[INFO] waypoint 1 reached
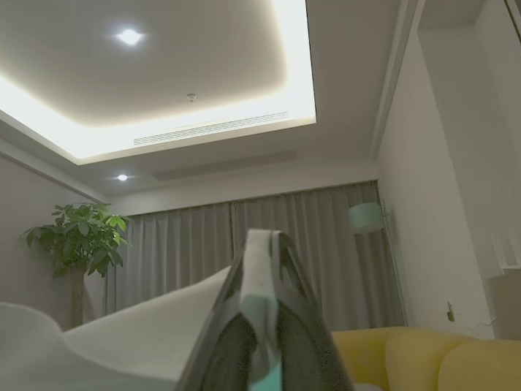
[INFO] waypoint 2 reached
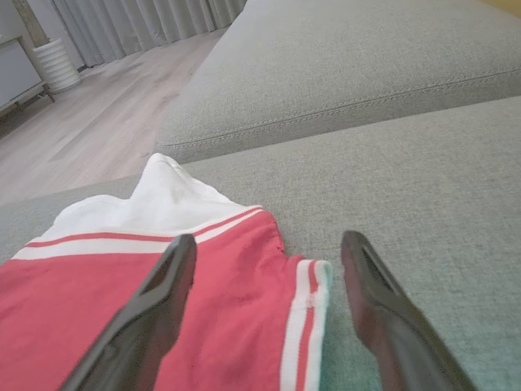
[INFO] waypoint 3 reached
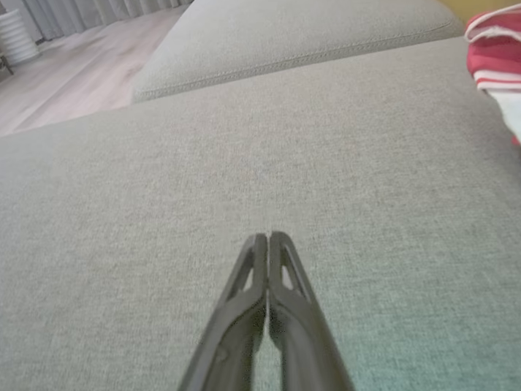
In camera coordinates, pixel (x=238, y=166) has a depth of 24 cm.
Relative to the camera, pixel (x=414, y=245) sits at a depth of 16 cm.
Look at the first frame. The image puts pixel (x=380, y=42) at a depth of 224 cm.
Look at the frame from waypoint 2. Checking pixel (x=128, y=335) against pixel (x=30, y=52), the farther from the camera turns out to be pixel (x=30, y=52).
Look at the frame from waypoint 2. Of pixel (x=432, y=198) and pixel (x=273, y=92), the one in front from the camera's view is pixel (x=432, y=198).
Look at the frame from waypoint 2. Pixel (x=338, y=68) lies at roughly 47 cm from the camera.
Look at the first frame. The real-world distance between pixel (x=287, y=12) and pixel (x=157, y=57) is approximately 91 cm.
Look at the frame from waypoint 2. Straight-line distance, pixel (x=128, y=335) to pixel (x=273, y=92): 44 cm.
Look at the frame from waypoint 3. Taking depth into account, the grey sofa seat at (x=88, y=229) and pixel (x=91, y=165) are 9 cm apart.
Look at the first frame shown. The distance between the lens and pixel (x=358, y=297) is 332 cm.
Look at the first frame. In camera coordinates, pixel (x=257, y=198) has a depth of 379 cm.
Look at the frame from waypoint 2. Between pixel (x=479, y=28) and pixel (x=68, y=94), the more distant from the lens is pixel (x=68, y=94).
